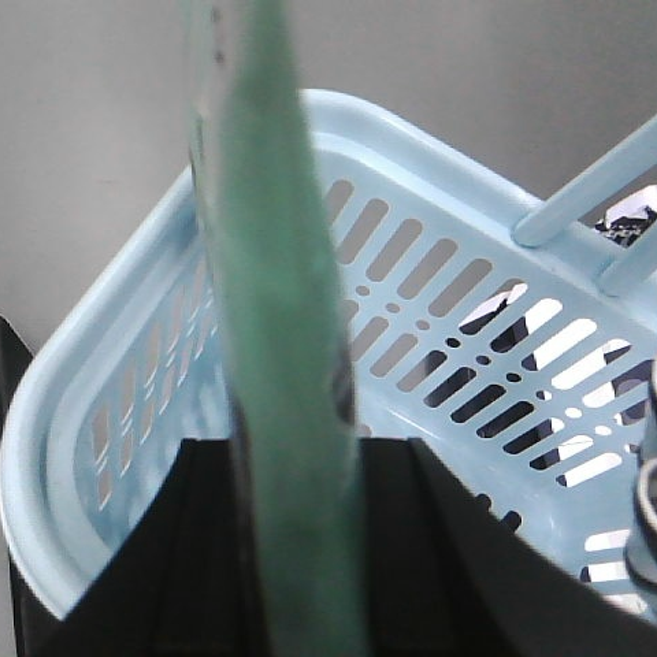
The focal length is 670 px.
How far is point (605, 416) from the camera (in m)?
0.33
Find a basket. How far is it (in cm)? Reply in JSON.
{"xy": [37, 452], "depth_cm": 19.1}
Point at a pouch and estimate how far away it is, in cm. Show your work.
Pixel: (273, 274)
Edge pixels: (222, 336), (344, 319)
Span in pixels = sqrt((344 - 222)**2 + (336 - 319)**2) = 123 px
Actual span ~ 1.4 cm
Distance from the camera = focal length * actual span / span in pixels = 670 * 1.4 / 123 = 7.6 cm
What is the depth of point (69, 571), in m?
0.18
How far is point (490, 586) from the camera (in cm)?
7.3
